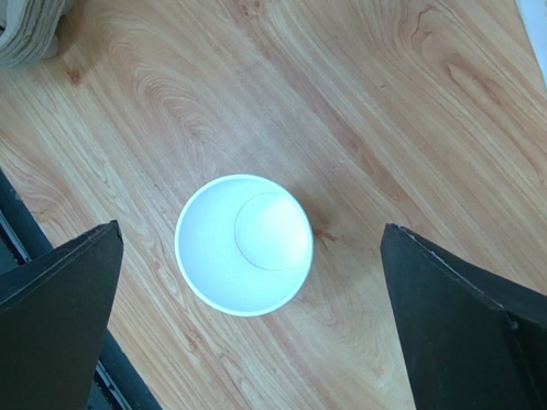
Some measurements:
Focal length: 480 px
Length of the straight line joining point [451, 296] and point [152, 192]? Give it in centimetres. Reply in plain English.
approx 33.9 centimetres
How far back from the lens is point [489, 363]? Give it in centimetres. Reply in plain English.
About 8.5 centimetres from the camera.
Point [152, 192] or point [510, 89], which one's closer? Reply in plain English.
Point [510, 89] is nearer the lens.
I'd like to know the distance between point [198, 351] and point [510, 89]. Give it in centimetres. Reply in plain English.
Somewhere around 31.8 centimetres.
